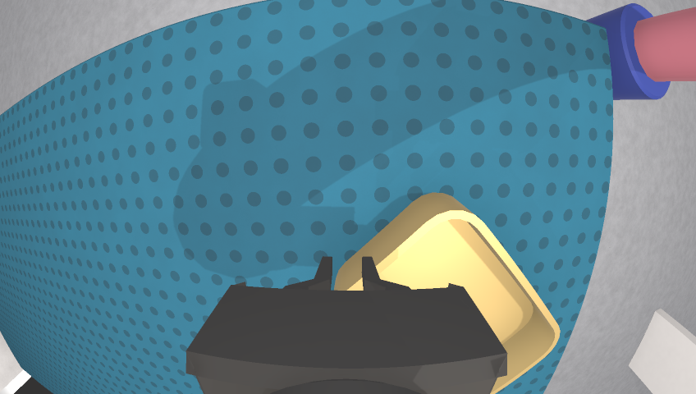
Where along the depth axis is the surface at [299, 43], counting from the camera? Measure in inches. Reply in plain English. 6.8 inches or so.
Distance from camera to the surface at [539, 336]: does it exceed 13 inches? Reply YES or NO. NO.
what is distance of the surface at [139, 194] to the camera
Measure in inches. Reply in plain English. Its depth is about 8.0 inches.
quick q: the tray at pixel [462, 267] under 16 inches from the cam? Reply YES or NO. YES.
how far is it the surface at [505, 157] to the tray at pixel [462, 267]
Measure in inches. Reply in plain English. My estimate is 3.4 inches.
